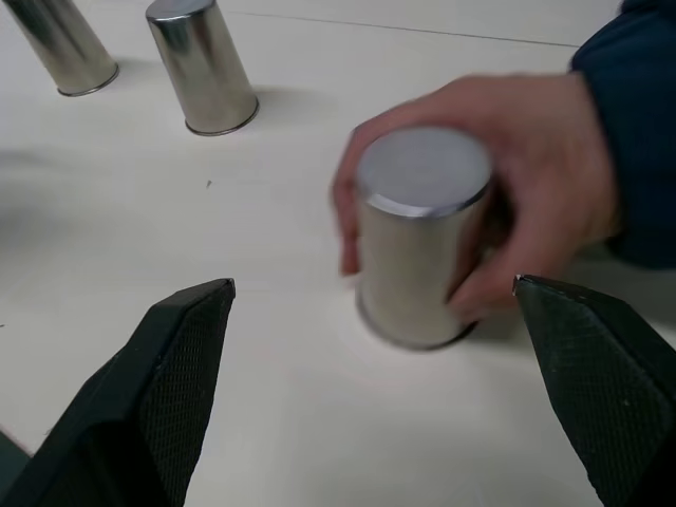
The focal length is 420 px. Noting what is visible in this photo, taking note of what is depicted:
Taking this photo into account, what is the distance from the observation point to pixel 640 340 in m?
0.067

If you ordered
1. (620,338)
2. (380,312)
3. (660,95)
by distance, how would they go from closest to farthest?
(620,338), (660,95), (380,312)

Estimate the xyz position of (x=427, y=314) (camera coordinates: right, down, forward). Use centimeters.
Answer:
(3.8, 2.4, 16.6)

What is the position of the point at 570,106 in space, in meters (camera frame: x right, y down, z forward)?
(0.082, -0.051, 0.142)

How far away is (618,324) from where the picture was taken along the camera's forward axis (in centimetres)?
7.0

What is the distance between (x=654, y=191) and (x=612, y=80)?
1.52 inches

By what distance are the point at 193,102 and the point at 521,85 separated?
0.223m

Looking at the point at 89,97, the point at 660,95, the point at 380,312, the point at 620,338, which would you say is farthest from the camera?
the point at 89,97

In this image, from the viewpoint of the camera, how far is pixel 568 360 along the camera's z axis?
80mm

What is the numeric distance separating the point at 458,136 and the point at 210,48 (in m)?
0.197

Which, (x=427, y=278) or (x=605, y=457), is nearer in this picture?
(x=605, y=457)

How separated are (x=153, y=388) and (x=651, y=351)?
0.076 meters

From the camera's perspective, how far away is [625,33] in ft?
0.444

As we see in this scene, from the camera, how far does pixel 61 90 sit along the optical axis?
379mm

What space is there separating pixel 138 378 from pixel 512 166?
5.23 inches

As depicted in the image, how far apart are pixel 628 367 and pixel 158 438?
0.073 m

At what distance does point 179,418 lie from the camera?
68 millimetres

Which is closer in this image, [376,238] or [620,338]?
[620,338]

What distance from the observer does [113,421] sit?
0.056 m

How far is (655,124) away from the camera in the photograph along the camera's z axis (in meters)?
0.127

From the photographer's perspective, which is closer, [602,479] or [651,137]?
[602,479]

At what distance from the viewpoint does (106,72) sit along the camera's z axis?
38.1 centimetres

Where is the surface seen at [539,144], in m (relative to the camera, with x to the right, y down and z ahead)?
(0.070, -0.037, 0.141)
